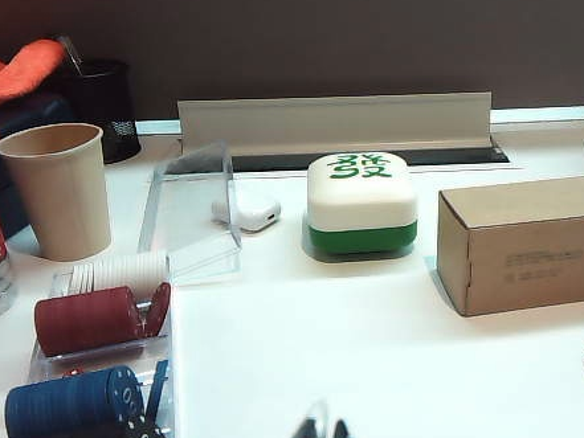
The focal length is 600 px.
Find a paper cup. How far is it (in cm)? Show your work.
Location: (53, 162)
Edge pixels: (47, 126), (59, 261)
Apparent size = sqrt((59 - 47)^2 + (261 - 126)^2) = 136 px
Actual size ≈ 11.0 cm
Distance from the camera = focal length * actual size / apparent size = 600 * 11.0 / 136 = 48.5 cm
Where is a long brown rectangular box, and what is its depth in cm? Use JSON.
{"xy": [521, 245], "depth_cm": 39.0}
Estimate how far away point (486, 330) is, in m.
0.391
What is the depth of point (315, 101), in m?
0.702
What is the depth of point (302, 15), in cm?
69.0
